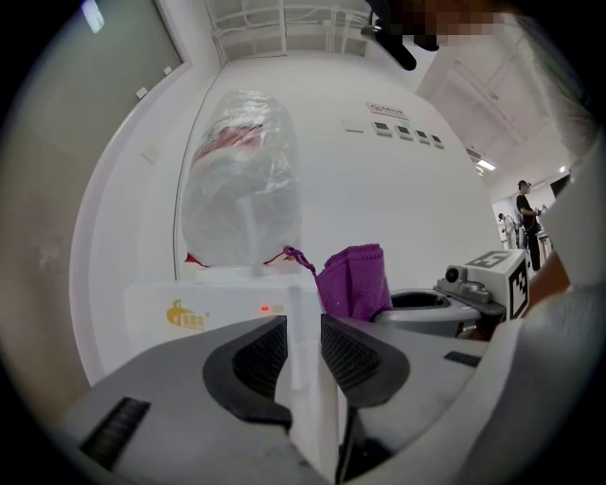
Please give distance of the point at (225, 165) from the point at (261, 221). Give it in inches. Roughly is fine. Estimated: 4 inches.
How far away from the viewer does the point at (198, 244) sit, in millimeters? Looks like 211 millimeters.
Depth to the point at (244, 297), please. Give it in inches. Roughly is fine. About 5 inches from the camera.
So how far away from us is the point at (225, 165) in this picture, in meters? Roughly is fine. It's roughly 0.19 meters from the lens.
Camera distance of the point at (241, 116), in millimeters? The point at (241, 116) sits about 221 millimeters away.
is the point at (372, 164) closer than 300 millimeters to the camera No
